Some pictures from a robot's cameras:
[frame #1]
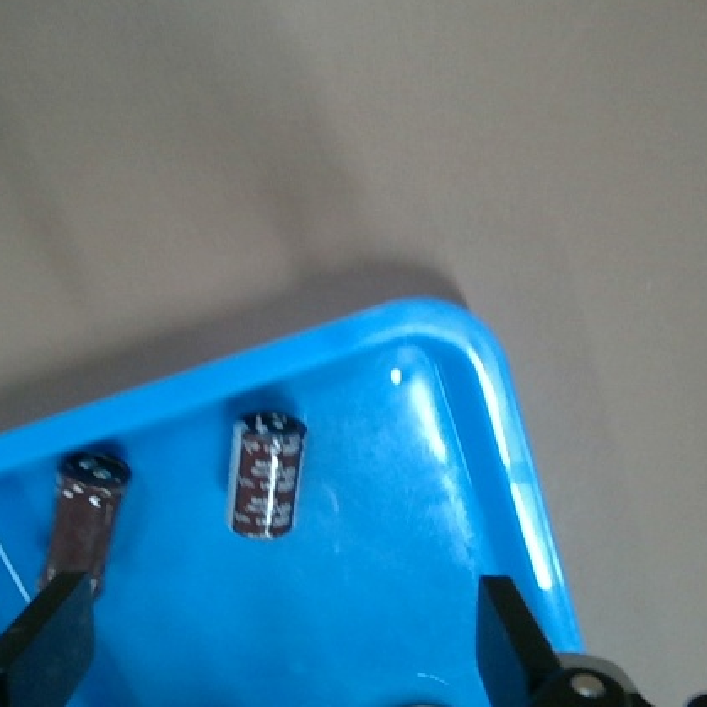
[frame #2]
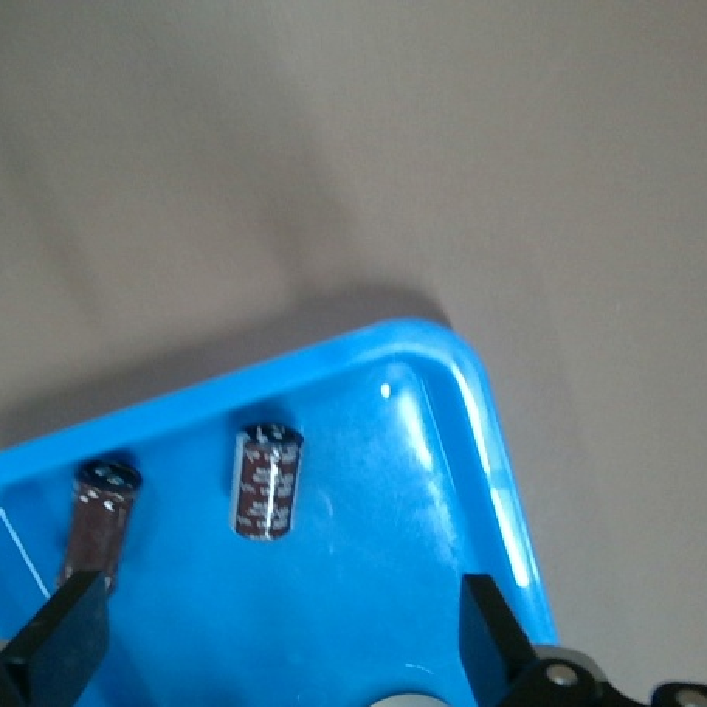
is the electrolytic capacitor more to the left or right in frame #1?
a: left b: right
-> a
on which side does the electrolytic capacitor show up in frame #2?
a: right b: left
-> b
